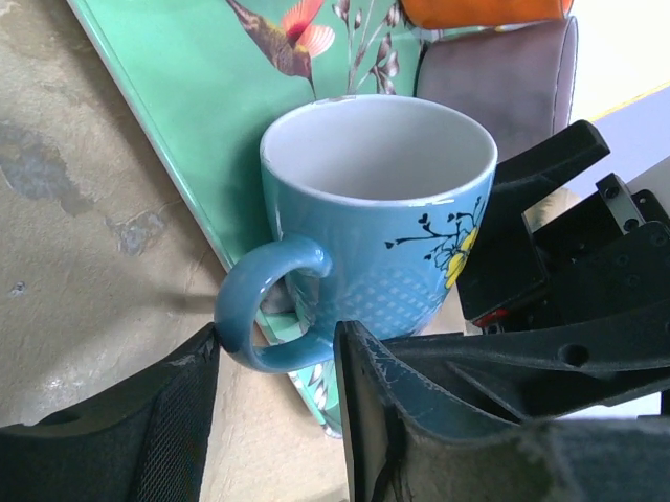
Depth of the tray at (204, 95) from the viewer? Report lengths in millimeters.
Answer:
About 156 millimeters.
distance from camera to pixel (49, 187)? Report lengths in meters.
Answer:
About 0.120 meters.
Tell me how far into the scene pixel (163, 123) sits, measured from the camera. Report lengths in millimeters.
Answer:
About 143 millimeters.
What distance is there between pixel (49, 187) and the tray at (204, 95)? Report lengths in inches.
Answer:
About 2.4 inches.
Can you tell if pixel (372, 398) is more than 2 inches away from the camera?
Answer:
Yes.
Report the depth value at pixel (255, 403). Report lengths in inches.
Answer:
About 8.4 inches.
